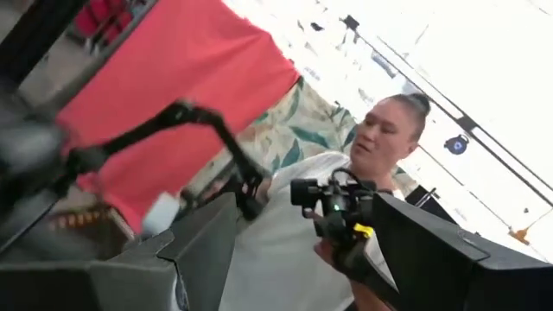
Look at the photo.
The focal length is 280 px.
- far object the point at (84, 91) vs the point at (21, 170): point at (84, 91)
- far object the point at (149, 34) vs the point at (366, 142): point at (149, 34)
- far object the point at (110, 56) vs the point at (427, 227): point at (110, 56)
